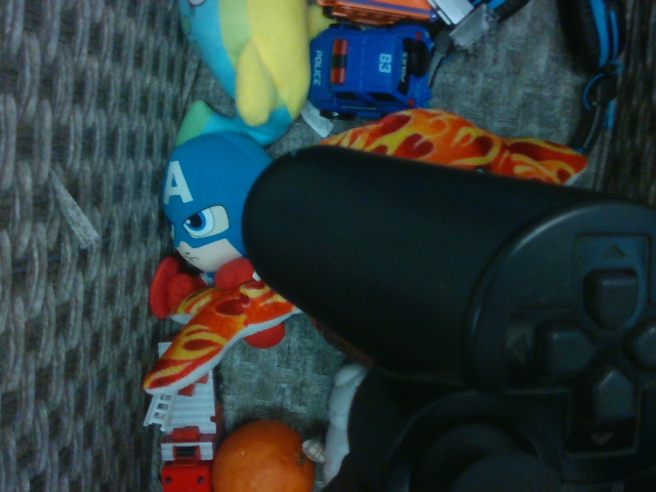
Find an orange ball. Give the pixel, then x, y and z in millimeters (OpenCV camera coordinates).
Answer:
(260, 462), at (-45, 148, 415)

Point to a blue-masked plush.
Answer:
(204, 210)

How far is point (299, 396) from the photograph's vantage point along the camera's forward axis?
463mm

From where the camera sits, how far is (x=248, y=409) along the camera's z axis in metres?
0.465

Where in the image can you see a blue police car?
(368, 73)

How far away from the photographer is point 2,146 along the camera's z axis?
0.719 ft

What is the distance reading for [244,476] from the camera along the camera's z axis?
16.22 inches

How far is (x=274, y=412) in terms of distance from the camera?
1.525ft

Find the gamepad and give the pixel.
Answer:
(462, 306)

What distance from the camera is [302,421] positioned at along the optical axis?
463mm
